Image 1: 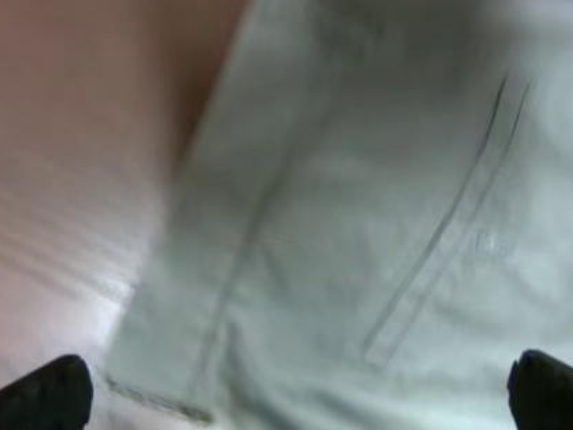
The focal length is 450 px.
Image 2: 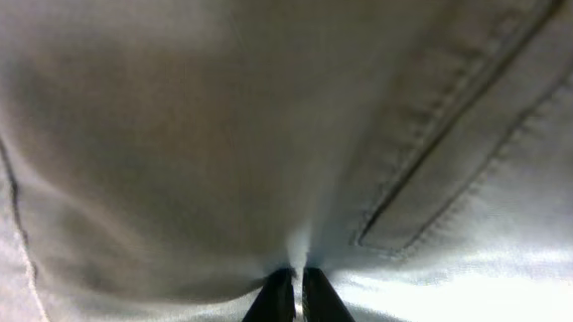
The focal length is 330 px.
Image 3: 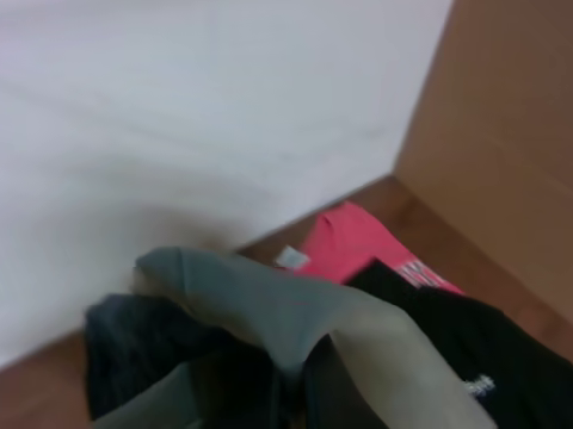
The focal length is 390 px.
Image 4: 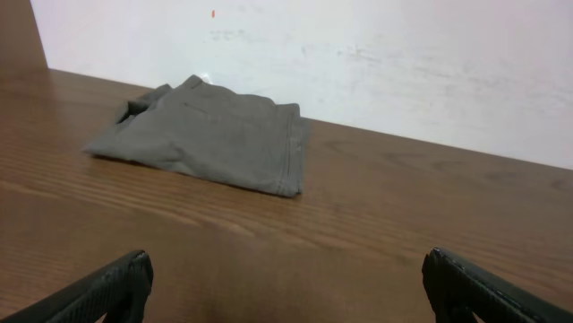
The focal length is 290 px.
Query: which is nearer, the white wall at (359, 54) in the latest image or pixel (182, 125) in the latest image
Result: pixel (182, 125) in the latest image
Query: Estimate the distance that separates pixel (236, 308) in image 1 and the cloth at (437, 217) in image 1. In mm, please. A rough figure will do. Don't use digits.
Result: ninety-nine millimetres
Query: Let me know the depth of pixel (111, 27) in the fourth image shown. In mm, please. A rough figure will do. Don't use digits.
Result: five hundred fifty-five millimetres
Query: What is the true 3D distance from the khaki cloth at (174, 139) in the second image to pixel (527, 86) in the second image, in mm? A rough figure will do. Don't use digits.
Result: seventy-seven millimetres
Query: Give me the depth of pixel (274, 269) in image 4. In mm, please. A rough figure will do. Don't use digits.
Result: two hundred eighty-eight millimetres
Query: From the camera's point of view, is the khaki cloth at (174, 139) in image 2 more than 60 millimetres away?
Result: yes
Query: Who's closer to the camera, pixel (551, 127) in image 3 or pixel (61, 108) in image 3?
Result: pixel (61, 108) in image 3
